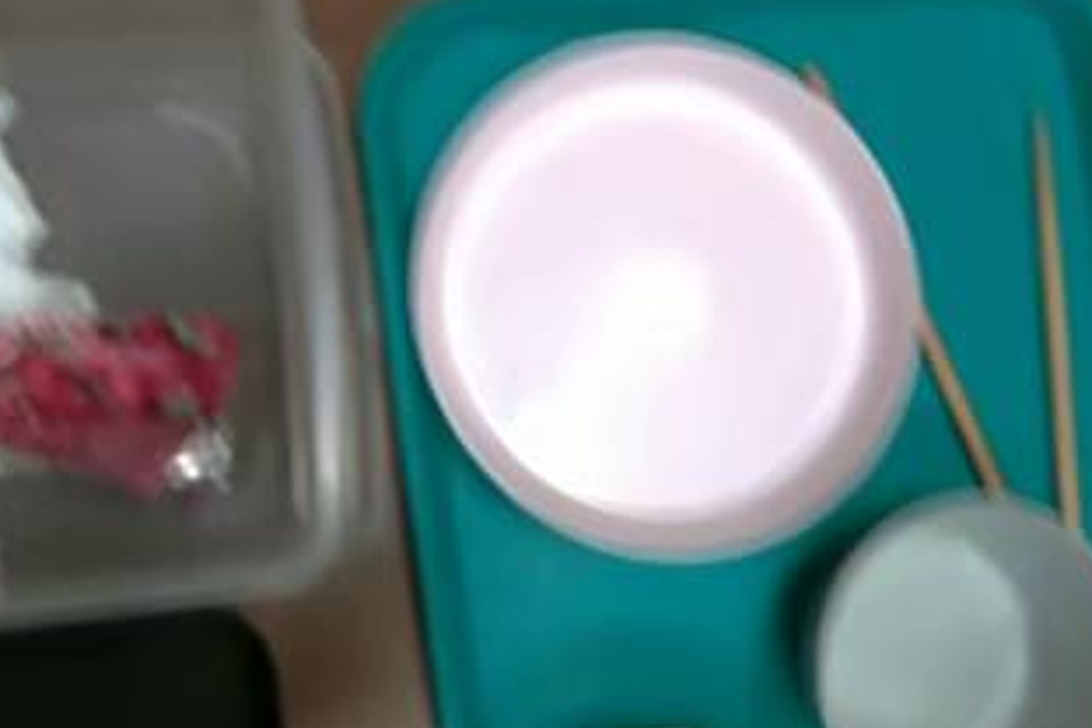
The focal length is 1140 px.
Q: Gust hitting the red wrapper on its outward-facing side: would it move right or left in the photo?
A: right
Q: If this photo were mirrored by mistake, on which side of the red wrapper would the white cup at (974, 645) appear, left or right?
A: left
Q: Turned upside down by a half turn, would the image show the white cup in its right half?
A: no
